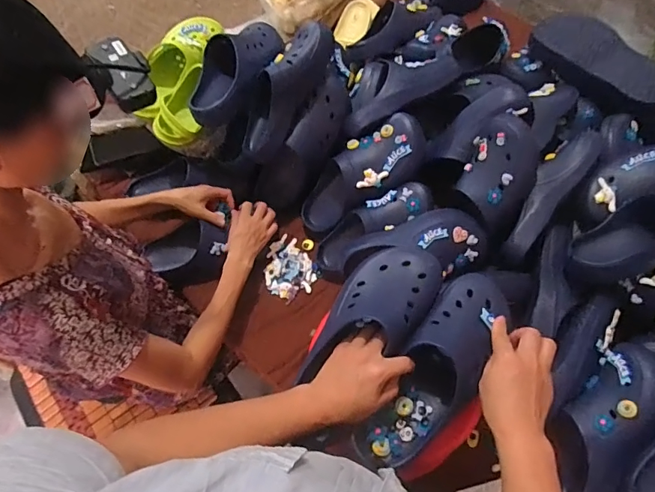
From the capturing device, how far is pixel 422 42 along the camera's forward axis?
103.6 centimetres

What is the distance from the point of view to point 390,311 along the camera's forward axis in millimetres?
585

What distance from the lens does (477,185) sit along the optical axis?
832 millimetres

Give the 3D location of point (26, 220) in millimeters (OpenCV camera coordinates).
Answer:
(-381, -33, 570)

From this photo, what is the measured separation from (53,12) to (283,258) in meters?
1.060

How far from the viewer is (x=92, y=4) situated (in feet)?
4.183

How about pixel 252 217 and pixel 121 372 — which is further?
pixel 252 217

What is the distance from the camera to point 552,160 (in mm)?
865

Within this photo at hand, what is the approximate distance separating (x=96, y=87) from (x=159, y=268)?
43.8 centimetres

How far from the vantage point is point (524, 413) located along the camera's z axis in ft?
1.563

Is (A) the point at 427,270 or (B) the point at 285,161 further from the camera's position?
(B) the point at 285,161

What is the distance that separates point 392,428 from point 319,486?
0.302 metres

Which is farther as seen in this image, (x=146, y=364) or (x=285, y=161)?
(x=285, y=161)

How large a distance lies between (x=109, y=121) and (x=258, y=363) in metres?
0.680

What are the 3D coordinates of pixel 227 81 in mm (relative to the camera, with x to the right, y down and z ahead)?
(-202, -332, 906)

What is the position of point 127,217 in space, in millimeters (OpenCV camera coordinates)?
(-407, -57, 911)

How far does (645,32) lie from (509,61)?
1450 millimetres

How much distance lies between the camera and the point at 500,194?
32.22 inches

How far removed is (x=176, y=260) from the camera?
2.923ft

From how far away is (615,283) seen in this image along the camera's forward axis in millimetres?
792

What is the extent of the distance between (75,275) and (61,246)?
50 millimetres

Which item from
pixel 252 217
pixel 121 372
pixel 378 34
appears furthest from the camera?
pixel 378 34

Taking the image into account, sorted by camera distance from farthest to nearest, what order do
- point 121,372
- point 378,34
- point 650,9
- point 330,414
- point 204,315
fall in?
point 650,9 → point 378,34 → point 204,315 → point 121,372 → point 330,414
